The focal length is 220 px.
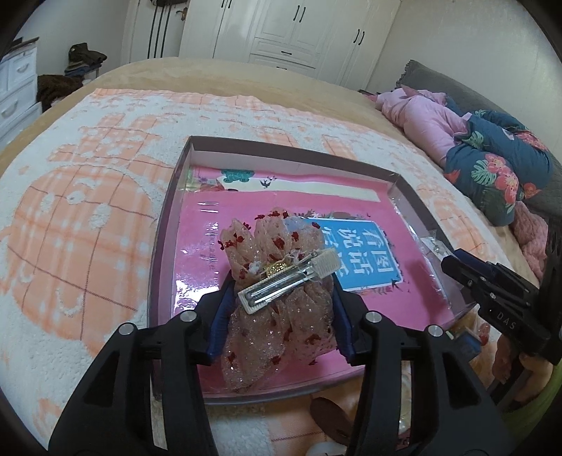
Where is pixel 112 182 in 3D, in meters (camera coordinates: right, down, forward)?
(-0.172, -0.041, 0.169)

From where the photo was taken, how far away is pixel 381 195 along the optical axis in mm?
300

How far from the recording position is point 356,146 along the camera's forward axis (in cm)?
39.5

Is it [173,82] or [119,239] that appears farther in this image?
[173,82]

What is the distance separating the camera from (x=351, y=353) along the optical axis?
62 millimetres

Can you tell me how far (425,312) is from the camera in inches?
6.80

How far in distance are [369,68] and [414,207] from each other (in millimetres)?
2874

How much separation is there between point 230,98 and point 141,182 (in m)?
0.337

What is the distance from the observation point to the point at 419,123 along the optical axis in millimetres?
685

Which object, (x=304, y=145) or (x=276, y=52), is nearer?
(x=304, y=145)

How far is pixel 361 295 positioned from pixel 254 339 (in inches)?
4.47

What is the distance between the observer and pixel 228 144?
0.217 metres

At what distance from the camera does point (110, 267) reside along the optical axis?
12.0 centimetres

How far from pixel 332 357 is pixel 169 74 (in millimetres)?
873

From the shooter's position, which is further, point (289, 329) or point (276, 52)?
point (276, 52)

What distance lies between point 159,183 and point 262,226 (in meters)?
0.140

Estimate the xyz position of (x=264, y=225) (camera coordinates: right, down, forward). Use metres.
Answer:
(-0.009, 0.001, 0.118)

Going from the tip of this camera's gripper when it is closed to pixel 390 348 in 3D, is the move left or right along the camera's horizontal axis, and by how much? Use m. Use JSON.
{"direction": "right", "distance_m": 0.037}

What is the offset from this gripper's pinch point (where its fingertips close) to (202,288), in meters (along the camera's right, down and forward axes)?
(-0.054, 0.010, 0.007)

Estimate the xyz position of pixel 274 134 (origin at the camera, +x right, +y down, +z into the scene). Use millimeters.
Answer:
(-10, -146, 334)

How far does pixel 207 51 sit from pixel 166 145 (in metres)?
2.352

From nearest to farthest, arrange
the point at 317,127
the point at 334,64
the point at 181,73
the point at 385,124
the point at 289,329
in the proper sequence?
the point at 289,329 < the point at 317,127 < the point at 181,73 < the point at 385,124 < the point at 334,64

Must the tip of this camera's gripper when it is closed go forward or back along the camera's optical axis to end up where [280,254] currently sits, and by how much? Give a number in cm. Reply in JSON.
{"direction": "back", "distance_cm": 2.2}

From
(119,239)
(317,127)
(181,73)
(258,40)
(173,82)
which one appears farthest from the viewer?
(258,40)

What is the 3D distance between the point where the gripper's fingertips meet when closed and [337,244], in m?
0.088

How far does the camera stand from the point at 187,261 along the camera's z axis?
14.7 centimetres

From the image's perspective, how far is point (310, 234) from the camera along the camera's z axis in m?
0.115
